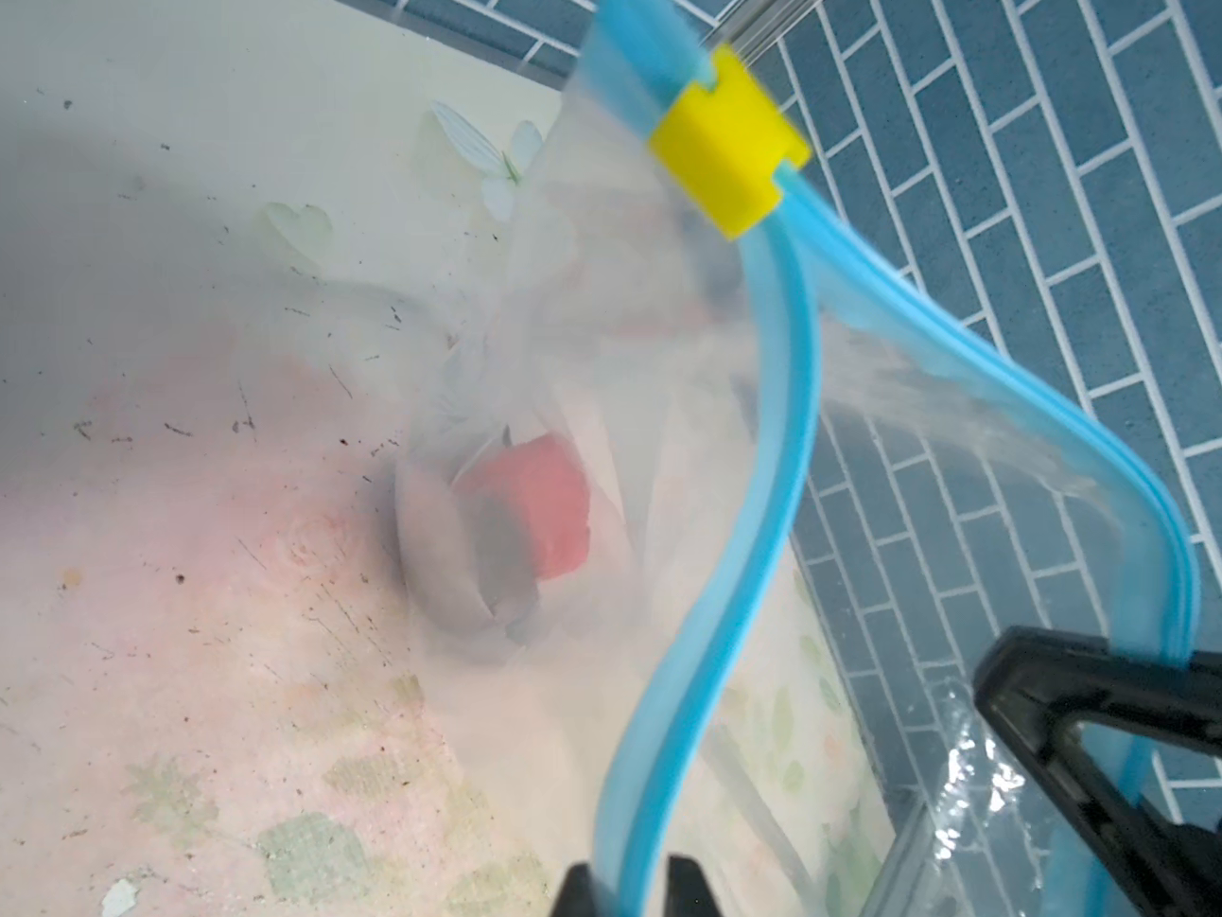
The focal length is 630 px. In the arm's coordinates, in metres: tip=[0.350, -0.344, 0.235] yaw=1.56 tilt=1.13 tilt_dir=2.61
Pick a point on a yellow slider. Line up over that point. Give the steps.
Yellow slider: at (726, 151)
Where the gripper would land: (178, 861)
Offset right in the image: about -0.038 m, after correcting for the viewing angle (in raw pixels, the point is right of the landing spot)
Offset up in the image: about 0.067 m
Image right, in the arm's axes = (cos(yaw), sin(yaw)) = (cos(1.56), sin(1.56)) = (0.011, 1.000)
Image up, in the arm's axes = (-sin(yaw), cos(yaw)) = (-1.000, 0.011)
Move = offset right * image right + offset up * image up = -0.038 * (0.011, 1.000) + 0.067 * (-1.000, 0.011) = (-0.067, -0.037) m
New position = tip + move = (0.350, -0.344) + (-0.067, -0.037) = (0.283, -0.381) m
Distance to move = sqrt((-0.067)^2 + (-0.037)^2) = 0.077 m
Lined up before the move (within 0.02 m)? 0.077 >= 0.02, so no
